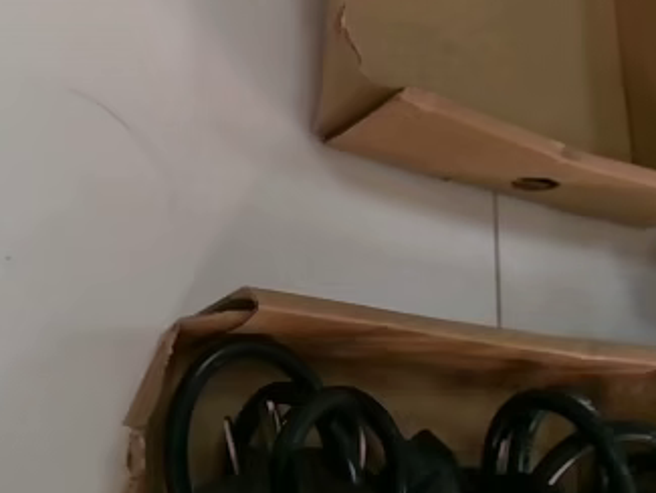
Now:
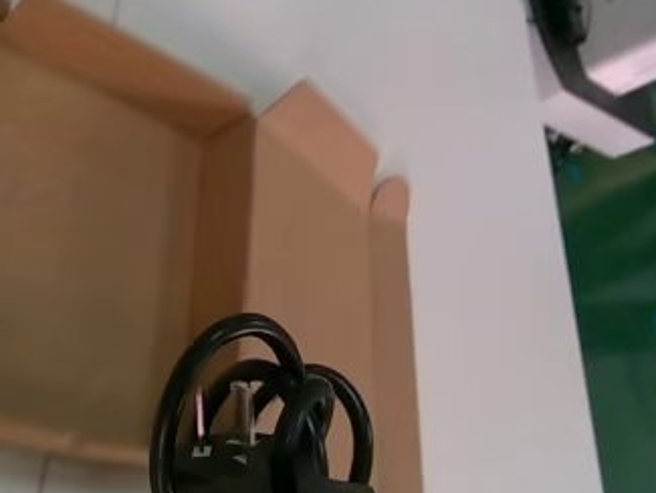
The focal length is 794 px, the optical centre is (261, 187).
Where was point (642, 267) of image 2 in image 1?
out of view
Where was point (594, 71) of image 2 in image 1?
out of view
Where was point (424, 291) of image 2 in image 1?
out of view
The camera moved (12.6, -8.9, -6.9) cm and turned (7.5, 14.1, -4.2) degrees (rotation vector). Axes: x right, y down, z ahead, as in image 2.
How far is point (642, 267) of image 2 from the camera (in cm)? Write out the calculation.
Same point in image 1: out of view, so can't triangulate
Estimated depth ≈ 233.3 cm
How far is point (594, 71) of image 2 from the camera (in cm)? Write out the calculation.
Same point in image 1: out of view, so can't triangulate
Estimated depth ≈ 204.8 cm
